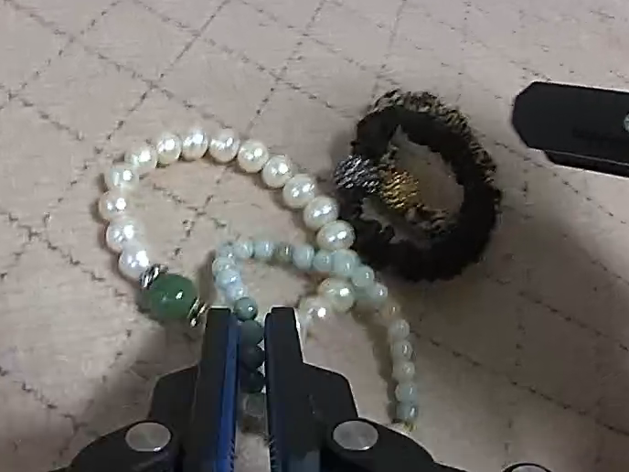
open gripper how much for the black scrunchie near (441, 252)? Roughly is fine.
The span of the black scrunchie near (441, 252) from edge to edge is 5 cm.
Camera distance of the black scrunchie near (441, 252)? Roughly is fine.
The z-distance from the camera to the black scrunchie near (441, 252) is 16 cm.
